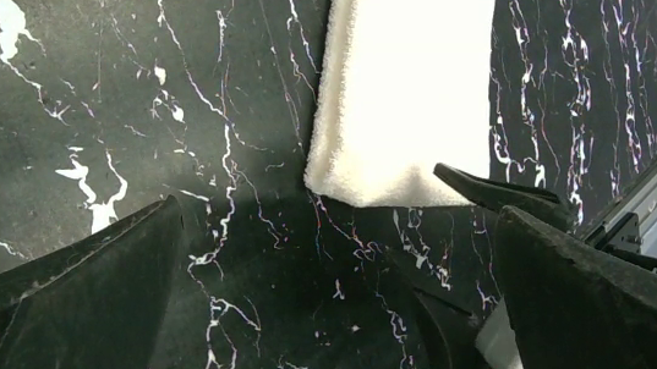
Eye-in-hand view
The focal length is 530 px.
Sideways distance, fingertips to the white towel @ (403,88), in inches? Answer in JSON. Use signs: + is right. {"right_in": 1.7}
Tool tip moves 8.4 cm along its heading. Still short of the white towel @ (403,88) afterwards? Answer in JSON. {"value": true}
